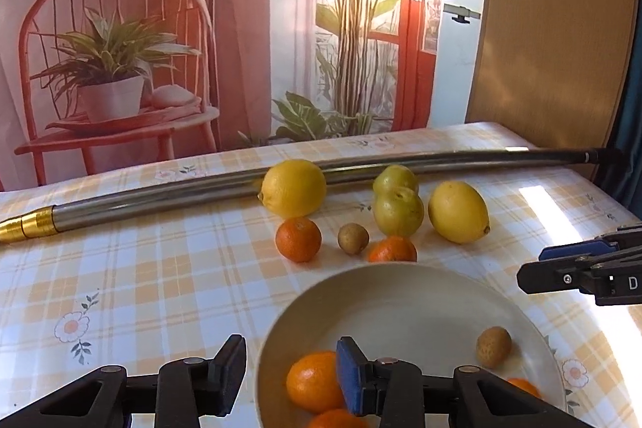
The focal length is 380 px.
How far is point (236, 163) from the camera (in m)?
0.464
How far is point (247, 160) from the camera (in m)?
0.471
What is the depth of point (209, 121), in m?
0.748
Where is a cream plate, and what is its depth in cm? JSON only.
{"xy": [422, 315], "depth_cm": 26.2}
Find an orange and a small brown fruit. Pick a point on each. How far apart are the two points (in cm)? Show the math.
Orange: pixel (296, 234), depth ≈ 30.1 cm
Small brown fruit: pixel (352, 236), depth ≈ 31.2 cm
Gap across the image ≈ 4.7 cm
Depth gap = 31.2 − 30.1 = 1.1 cm
Total distance = √(gap across the image² + depth gap²) = √(4.7² + 1.1²) = 4.8 cm
